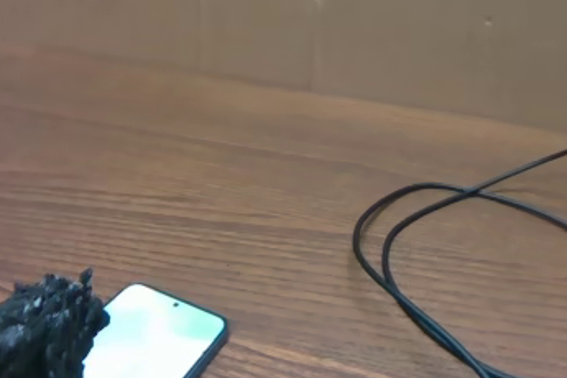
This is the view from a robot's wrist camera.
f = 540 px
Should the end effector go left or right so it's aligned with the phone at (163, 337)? left
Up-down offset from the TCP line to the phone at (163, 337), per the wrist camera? 16.8 centimeters down
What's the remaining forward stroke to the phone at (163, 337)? approx. 14.5 centimeters
